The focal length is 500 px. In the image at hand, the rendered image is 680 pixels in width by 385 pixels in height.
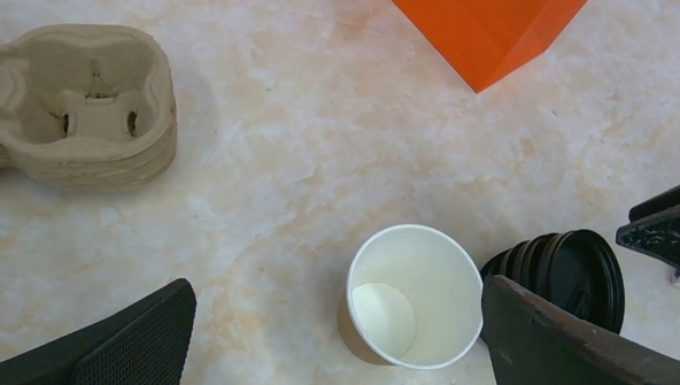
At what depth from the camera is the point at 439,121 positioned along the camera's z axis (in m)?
0.470

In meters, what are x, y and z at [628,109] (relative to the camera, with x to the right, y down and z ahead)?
(0.307, -0.088, 0.532)

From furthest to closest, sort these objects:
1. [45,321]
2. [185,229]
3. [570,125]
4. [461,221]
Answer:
1. [570,125]
2. [461,221]
3. [185,229]
4. [45,321]

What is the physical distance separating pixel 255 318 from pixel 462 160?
0.234 m

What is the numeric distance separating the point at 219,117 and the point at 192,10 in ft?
0.387

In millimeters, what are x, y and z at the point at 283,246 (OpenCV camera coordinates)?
(-45, 42, 385)

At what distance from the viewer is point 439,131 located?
1.526 feet

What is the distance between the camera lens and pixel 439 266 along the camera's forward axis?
0.331 meters

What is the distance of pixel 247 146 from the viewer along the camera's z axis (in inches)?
16.40

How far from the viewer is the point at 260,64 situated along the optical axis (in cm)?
45.5

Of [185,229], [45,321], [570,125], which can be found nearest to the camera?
[45,321]

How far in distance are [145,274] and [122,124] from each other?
0.355 ft

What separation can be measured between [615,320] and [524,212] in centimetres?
12.6

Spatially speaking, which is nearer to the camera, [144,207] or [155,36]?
[144,207]

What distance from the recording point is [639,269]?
44.7cm

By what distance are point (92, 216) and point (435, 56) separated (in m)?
0.347

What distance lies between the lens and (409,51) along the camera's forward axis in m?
0.501

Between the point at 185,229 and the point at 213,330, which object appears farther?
the point at 185,229

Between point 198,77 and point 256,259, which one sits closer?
point 256,259

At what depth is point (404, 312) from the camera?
0.380m

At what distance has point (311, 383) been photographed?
34.5 cm

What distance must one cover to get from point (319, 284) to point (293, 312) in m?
0.030

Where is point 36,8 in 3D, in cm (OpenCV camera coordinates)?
(-26.1, -15.8, 43.1)
